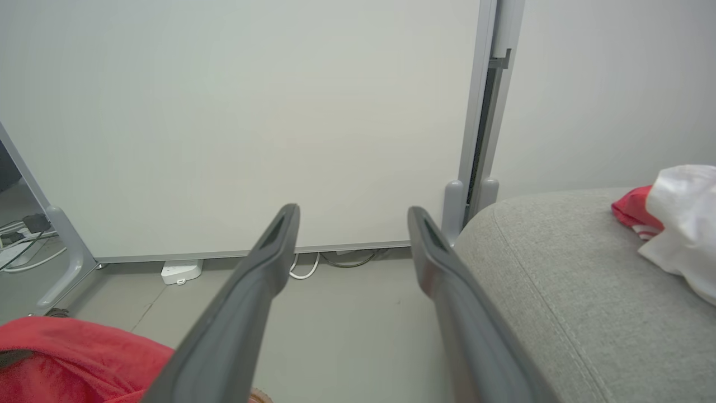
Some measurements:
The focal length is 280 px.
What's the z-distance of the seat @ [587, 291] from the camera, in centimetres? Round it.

About 21 centimetres

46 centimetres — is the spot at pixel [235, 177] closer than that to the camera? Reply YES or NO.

NO

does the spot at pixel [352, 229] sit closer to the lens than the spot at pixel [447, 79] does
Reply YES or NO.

NO

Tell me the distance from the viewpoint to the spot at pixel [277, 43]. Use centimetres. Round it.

About 46 centimetres

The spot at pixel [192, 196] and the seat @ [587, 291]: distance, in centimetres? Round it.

About 68 centimetres

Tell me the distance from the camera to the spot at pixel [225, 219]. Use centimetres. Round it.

About 64 centimetres

